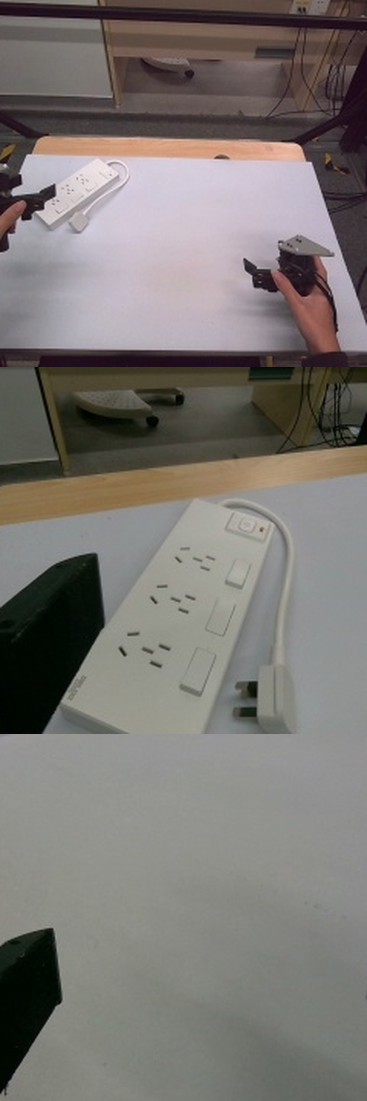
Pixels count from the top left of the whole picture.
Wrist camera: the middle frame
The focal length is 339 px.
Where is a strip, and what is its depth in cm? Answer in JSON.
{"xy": [182, 618], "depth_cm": 24.0}
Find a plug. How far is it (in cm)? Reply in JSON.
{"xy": [266, 702], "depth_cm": 19.7}
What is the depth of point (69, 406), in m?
1.81
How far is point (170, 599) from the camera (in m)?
0.25
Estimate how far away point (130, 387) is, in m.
1.30
